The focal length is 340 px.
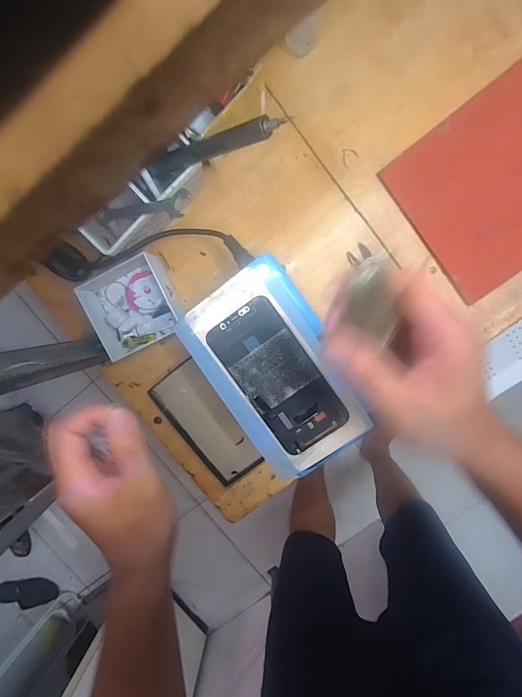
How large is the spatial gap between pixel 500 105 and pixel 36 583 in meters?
1.896

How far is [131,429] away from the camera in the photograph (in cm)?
23.8

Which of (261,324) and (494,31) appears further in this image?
(494,31)

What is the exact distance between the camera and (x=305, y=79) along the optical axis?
408 mm

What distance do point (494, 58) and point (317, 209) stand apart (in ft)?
0.819

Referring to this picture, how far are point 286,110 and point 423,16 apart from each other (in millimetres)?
180

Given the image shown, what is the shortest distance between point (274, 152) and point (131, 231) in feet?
0.659

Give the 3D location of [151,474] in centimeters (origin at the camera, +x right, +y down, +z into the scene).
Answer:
(-7.8, 8.9, 23.7)

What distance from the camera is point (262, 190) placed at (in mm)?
429

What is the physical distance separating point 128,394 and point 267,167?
13.91 inches

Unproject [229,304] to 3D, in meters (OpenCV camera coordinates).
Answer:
(-0.030, -0.041, 0.317)

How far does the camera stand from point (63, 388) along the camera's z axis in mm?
1380

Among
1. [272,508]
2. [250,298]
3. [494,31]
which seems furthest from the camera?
[272,508]

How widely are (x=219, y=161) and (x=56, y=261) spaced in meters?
0.239

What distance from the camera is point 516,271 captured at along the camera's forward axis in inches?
16.66

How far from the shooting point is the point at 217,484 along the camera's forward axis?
481mm

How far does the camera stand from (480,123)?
393mm

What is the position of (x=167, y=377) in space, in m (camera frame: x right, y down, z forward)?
(-0.130, 0.040, 0.468)

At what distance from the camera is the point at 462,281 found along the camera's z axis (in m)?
0.424

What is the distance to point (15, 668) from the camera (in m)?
1.002

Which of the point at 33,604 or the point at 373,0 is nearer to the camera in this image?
the point at 373,0

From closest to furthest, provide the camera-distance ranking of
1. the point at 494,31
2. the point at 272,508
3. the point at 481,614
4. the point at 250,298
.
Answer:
the point at 250,298 → the point at 494,31 → the point at 481,614 → the point at 272,508

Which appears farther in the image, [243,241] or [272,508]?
[272,508]
